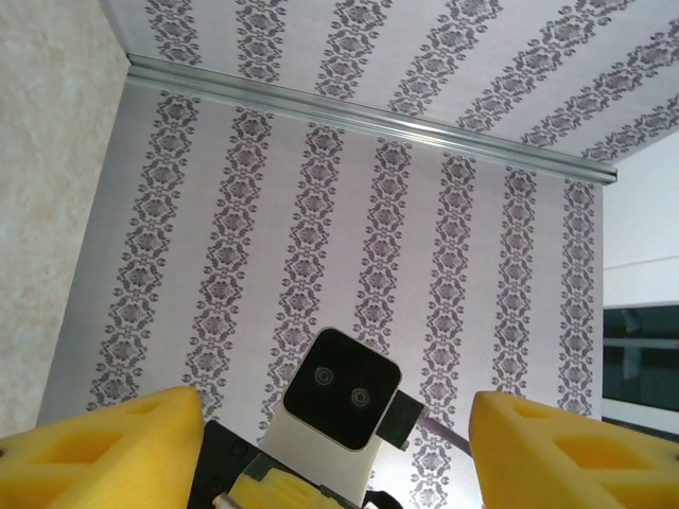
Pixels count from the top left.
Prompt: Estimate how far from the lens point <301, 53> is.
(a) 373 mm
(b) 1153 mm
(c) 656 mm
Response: (c)

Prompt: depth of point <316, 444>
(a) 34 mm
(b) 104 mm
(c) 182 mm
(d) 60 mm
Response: (c)

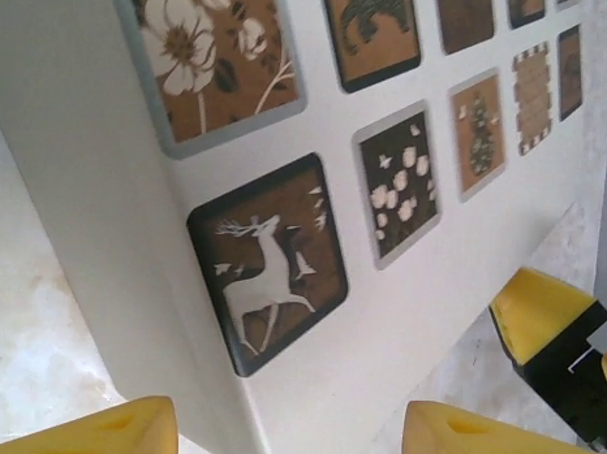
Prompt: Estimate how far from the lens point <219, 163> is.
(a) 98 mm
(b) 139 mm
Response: (a)

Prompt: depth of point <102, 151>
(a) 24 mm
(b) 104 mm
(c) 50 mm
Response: (b)

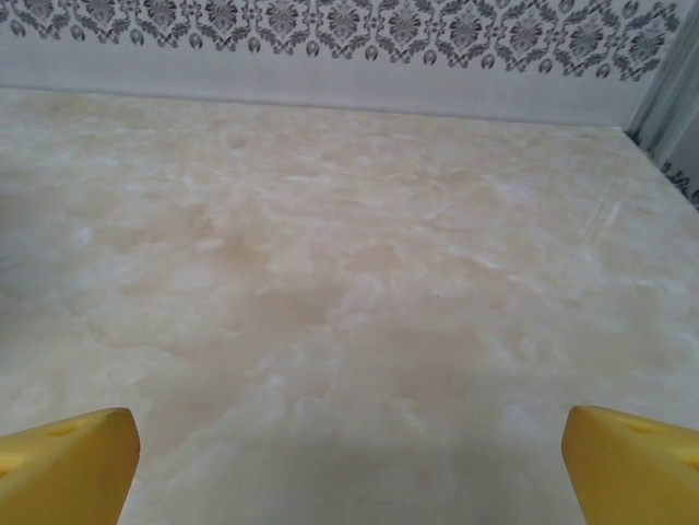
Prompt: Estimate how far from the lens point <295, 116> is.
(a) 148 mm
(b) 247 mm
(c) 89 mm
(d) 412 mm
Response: (d)

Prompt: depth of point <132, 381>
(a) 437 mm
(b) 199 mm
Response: (b)

